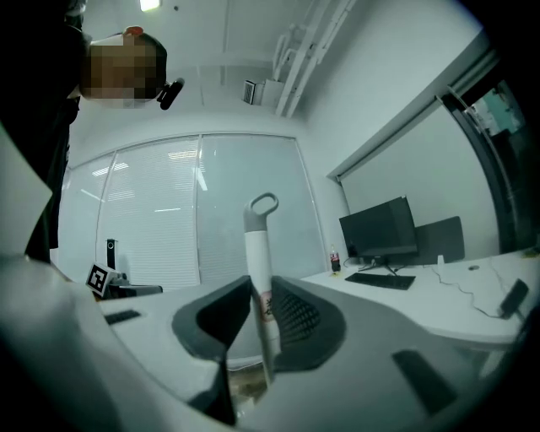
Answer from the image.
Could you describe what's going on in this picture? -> A gripper with two dark jaws is around an upright white object with a grey loop on top, in a bright office-like room. A white desk on the right holds computer equipment and a drink, and large frosted panels line the back wall. A person in dark clothing, with their face blurred out, is at the upper left.
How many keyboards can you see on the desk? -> Just one.
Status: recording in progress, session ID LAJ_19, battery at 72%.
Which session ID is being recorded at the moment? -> The session ID is LAJ_19.
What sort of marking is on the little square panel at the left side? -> It has a black-and-white, blocky pattern like a printed visual marker.
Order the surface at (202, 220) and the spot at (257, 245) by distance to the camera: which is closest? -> The spot at (257, 245).
